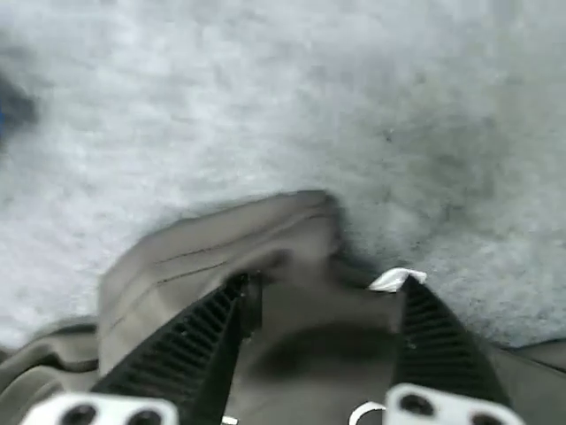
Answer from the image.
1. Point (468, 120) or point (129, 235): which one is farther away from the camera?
Point (129, 235) lies farther out.
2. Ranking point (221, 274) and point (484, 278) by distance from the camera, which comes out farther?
Looks like point (484, 278).
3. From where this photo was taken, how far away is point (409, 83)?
Approximately 10.9 cm.
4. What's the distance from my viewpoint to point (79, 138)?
The camera is 12.2 cm from point (79, 138).
